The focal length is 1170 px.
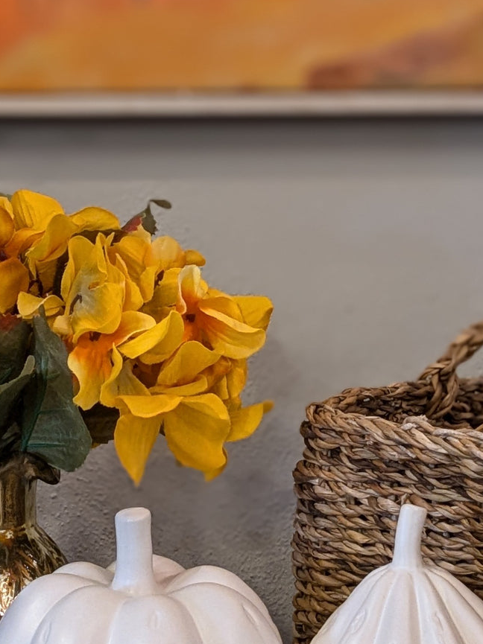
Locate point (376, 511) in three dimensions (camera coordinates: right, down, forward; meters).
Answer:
(0.09, 0.12, 0.75)

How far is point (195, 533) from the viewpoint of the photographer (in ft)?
3.28

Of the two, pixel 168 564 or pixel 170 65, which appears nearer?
pixel 168 564

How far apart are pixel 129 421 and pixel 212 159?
1.16ft

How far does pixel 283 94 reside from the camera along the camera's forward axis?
3.25 feet

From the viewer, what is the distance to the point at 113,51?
97 centimetres

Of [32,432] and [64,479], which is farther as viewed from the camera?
[64,479]

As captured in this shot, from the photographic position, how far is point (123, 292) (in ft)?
2.33

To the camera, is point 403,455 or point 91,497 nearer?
point 403,455

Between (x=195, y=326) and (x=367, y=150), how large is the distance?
0.34 meters

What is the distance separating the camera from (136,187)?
1000 mm

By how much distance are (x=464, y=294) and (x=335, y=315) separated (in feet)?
0.39

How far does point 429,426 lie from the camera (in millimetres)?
723

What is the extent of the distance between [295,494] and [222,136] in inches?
12.6

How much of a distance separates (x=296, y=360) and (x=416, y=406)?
161 mm

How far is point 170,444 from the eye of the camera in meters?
0.76

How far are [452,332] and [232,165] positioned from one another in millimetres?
243

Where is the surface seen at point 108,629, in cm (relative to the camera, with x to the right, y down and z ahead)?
(-7, 17, 65)

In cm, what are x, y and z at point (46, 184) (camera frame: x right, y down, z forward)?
(-17, -12, 99)

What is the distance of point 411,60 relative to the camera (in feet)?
3.28

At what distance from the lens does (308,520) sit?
0.79m
